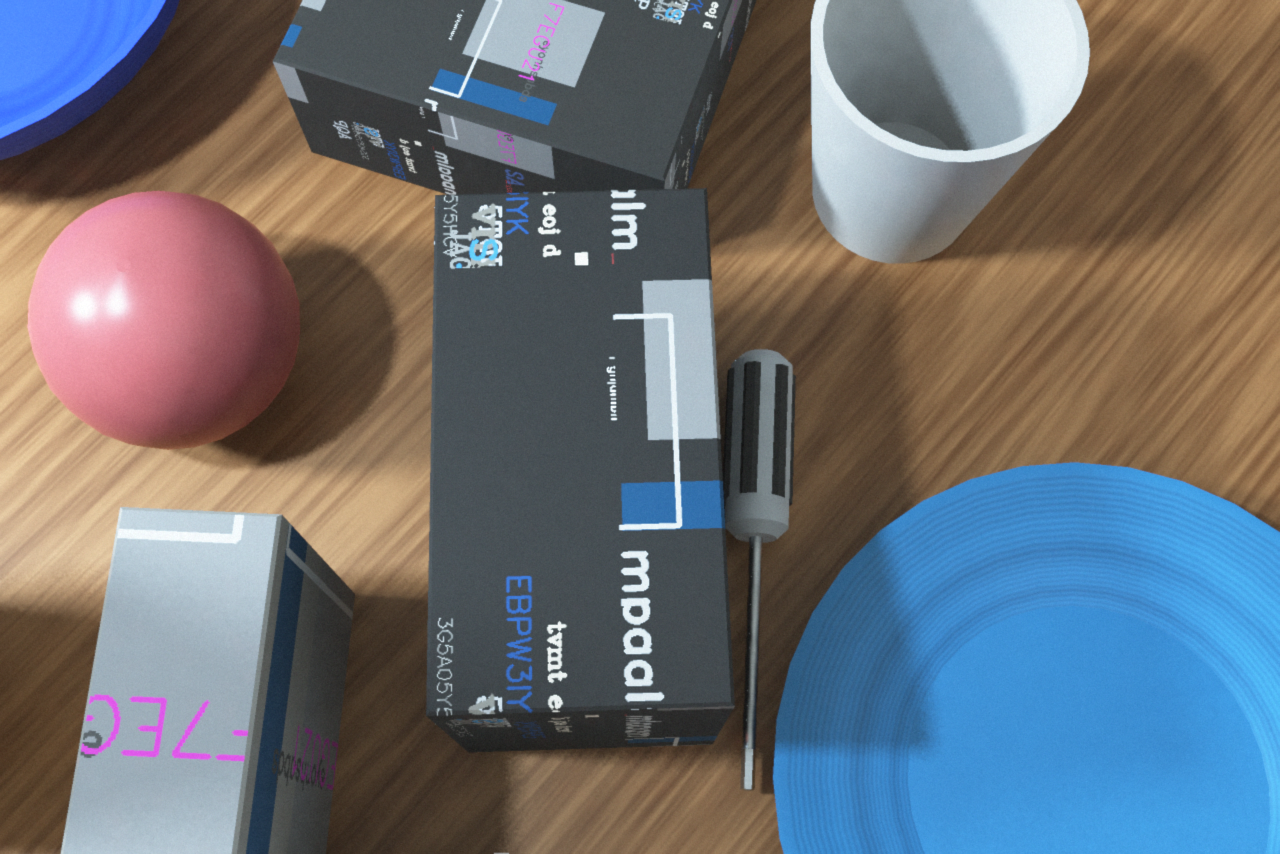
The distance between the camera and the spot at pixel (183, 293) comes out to 12.9 in.
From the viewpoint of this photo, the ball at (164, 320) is 12.8 in away.
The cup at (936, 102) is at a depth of 15.7 in.
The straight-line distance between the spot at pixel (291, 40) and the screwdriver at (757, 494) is 6.8 in.
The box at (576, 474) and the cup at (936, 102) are 7.0 in apart.
